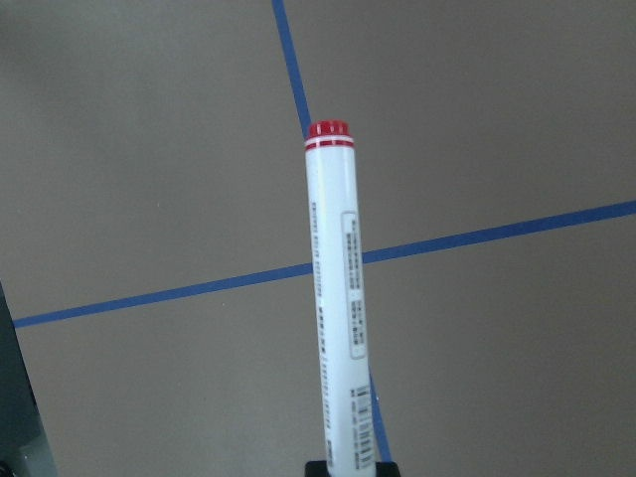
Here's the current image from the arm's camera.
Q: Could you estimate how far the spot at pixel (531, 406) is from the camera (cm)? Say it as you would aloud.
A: thirty-nine centimetres
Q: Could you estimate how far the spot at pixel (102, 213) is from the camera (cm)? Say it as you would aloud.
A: forty-eight centimetres
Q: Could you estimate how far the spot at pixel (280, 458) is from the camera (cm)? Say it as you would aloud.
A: forty-six centimetres
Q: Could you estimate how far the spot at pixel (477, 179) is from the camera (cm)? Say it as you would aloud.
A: thirty-seven centimetres
